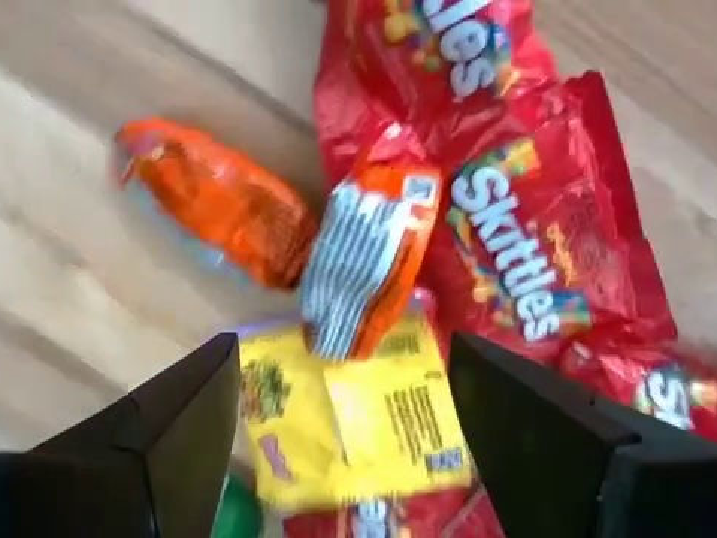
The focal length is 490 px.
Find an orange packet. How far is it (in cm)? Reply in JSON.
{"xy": [218, 198], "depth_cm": 14.5}
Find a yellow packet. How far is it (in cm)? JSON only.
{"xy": [356, 411], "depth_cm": 16.9}
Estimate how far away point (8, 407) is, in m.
0.220
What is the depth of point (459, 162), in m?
0.137
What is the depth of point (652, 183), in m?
0.136
